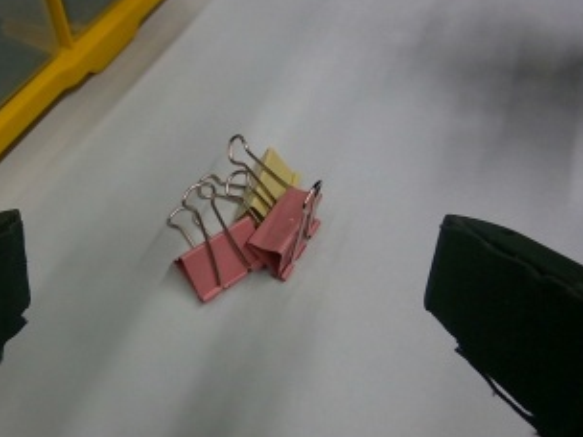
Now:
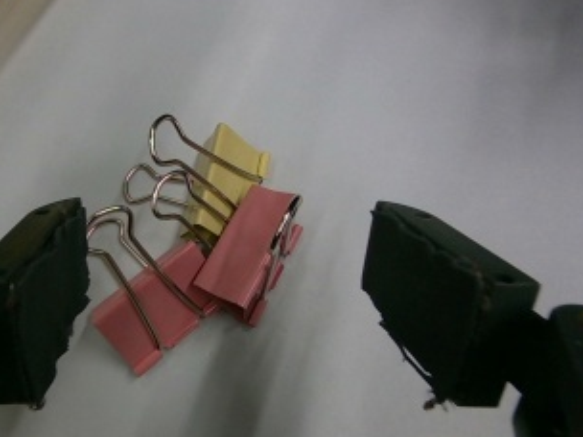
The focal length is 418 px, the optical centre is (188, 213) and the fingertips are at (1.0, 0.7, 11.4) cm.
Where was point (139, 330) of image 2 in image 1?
[209, 270]
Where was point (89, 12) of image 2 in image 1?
[178, 74]
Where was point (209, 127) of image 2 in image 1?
[262, 149]
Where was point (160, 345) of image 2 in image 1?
[220, 284]
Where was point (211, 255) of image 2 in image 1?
[260, 226]
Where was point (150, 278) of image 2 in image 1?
[221, 236]
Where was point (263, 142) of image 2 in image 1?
[296, 166]
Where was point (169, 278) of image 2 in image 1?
[233, 238]
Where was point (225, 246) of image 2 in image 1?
[270, 219]
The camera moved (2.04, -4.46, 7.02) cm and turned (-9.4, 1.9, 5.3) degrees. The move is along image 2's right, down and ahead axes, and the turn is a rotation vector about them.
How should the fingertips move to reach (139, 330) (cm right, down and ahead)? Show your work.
In image 1: (209, 270)
Lens distortion: small
Without the rotation = (209, 270) rotated by (9.4, -1.9, -5.3) degrees = (197, 200)
Shift in y = 200 - 330 = -130 px
Pixels from centre = 200 - 213 = -13 px
Depth = (focal length * move down - pixels from centre * move ahead) / shift = (418 * (-4.46) - (-13) * 7.02) / (-130) = (-1864.28 - (-91.26)) / (-130) = -1773.02 / (-130) = 13.6 cm
Right of the camera = (x - centre x) * depth / focal length = (139 - 188) * 13.6 / 418 = -1.6 cm
Down from the camera = (y - centre y) * depth / focal length = (330 - 213) * 13.6 / 418 = 3.8 cm
Offset = (right, down, depth) - fingertips = (-1.6, 3.8, 13.6) - (1.0, 0.7, 11.4) = (-2.6, 3.1, 2.2) cm
Between the fingers? no
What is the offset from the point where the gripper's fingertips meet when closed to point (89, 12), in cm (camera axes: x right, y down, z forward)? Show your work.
In image 1: (178, 74)
Lens distortion: small
Without the rotation = (178, 74) rotated by (9.4, -1.9, -5.3) degrees = (146, -5)
Shift in x = 146 - 89 = 57 px
Pixels from centre = 146 - 188 = -42 px
Depth = (focal length * move right - pixels from centre * move ahead) / shift = (418 * 2.04 - (-42) * 7.02) / 57 = (852.72 - (-294.84)) / 57 = 1147.56 / 57 = 20.1 cm
Right of the camera = (x - centre x) * depth / focal length = (89 - 188) * 20.1 / 418 = -4.8 cm
Down from the camera = (y - centre y) * depth / focal length = (12 - 213) * 20.1 / 418 = -9.7 cm
Offset = (right, down, depth) - fingertips = (-4.8, -9.7, 20.1) - (1.0, 0.7, 11.4) = (-5.8, -10.4, 8.7) cm
Between the fingers? no
